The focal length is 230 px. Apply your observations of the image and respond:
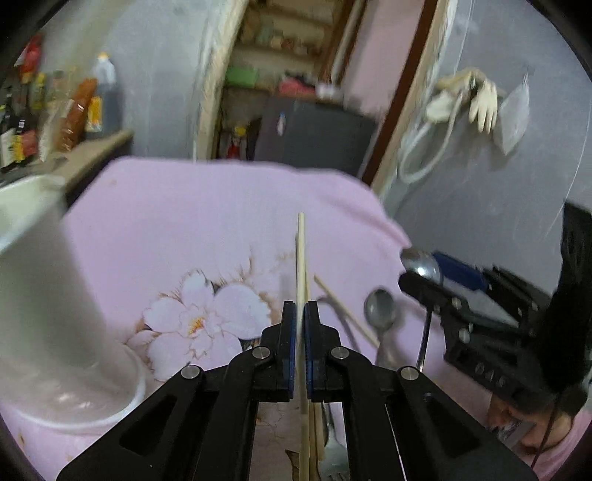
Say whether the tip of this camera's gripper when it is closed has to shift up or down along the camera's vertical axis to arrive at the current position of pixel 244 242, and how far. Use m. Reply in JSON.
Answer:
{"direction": "up", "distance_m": 0.042}

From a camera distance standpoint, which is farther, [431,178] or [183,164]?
[431,178]

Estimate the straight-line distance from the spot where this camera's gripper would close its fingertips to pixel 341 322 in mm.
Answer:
75

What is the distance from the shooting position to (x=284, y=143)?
3.328 ft

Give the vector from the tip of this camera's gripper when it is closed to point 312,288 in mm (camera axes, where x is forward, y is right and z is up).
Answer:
(80, 14, -1)

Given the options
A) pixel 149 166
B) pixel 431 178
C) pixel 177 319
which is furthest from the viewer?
pixel 431 178

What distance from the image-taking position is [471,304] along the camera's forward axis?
59.5 cm

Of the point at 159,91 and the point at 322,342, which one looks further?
the point at 159,91

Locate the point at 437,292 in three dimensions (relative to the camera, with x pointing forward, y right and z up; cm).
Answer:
(12.4, 9.0, -2.8)

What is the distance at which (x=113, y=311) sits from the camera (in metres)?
0.128

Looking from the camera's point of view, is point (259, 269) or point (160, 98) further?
point (160, 98)

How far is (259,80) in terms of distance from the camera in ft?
4.681

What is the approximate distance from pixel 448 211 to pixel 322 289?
29.68 inches

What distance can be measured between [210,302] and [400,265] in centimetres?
22.7

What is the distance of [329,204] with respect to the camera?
335 millimetres

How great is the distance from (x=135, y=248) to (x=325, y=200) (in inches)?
10.41

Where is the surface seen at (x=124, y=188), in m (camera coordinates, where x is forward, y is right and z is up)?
(0.235, -0.236, 0.083)

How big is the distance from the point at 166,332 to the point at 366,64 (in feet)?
5.653

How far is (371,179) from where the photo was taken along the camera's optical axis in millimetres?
934

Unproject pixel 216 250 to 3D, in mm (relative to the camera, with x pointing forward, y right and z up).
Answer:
(209, -78, -1)

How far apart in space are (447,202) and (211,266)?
0.846 m

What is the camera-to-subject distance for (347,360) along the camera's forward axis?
0.239ft

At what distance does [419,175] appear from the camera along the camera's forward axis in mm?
764

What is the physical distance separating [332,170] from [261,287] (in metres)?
1.135

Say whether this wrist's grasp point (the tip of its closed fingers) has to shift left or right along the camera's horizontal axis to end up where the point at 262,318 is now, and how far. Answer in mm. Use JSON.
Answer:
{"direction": "left", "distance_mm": 27}

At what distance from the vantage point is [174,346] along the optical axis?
130 mm

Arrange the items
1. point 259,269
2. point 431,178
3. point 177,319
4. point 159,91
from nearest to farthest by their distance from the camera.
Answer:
point 177,319 → point 259,269 → point 159,91 → point 431,178
